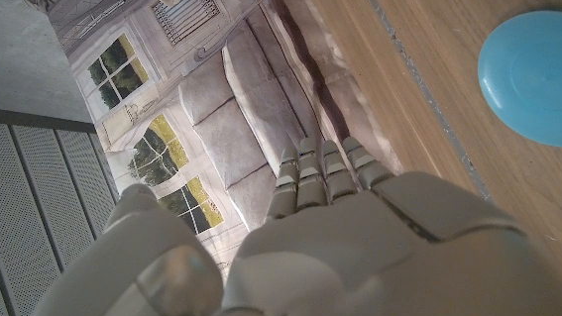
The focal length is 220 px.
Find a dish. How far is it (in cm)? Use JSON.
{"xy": [547, 76], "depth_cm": 16.4}
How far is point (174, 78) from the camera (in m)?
0.719
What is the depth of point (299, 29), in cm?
60.9
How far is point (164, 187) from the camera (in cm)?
72.3
